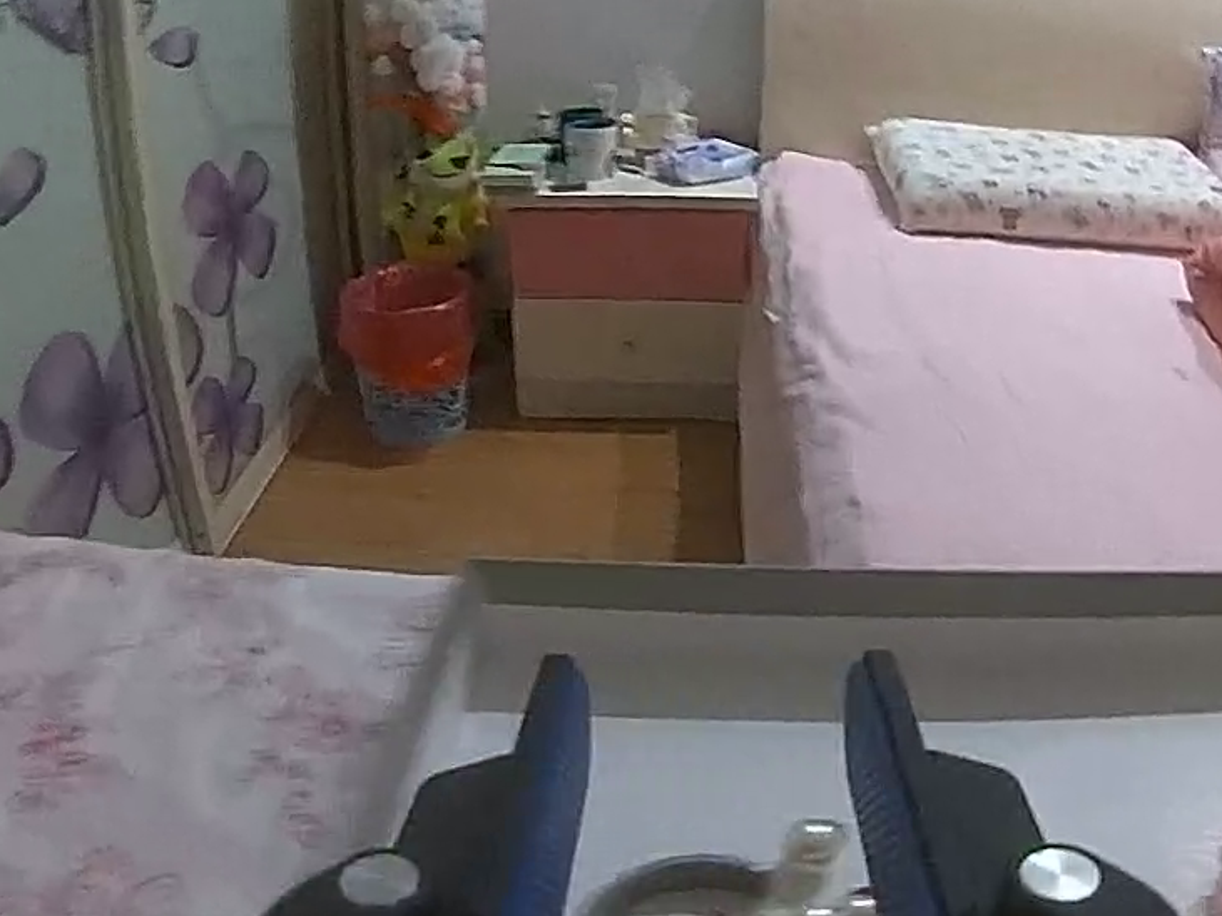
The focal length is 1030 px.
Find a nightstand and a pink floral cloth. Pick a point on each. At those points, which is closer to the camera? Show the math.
Nightstand: pixel (634, 276), depth ~ 182.9 cm
Pink floral cloth: pixel (216, 736), depth ~ 24.5 cm
Depths: 24.5 < 182.9
Answer: pink floral cloth
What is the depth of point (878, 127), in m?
1.898
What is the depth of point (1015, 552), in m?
0.890
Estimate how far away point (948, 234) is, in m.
1.638
